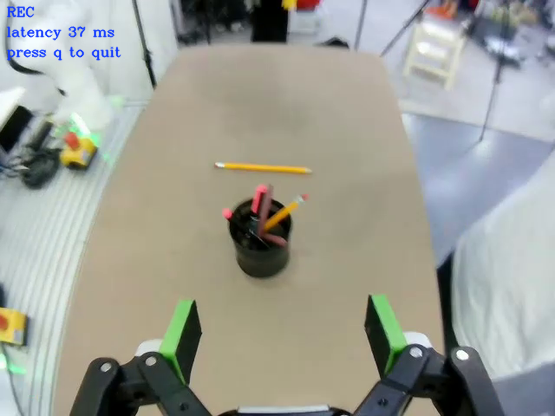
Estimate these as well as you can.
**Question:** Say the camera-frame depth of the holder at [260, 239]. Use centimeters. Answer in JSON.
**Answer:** {"answer_cm": 43.5}

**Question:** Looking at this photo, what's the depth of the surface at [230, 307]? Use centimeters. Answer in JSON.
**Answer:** {"answer_cm": 44.4}

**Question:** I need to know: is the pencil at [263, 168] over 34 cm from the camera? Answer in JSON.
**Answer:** {"answer": true}

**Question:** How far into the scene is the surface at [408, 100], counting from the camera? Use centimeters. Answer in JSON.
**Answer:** {"answer_cm": 217.7}

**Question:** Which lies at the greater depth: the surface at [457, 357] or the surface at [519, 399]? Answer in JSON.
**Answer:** {"answer": "surface at [519, 399]"}

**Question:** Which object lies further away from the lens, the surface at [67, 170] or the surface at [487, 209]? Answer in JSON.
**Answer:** {"answer": "surface at [487, 209]"}

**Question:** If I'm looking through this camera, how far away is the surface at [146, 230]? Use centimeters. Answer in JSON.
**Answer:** {"answer_cm": 50.7}

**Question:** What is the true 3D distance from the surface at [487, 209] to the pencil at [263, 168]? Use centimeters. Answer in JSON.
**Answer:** {"answer_cm": 173.2}

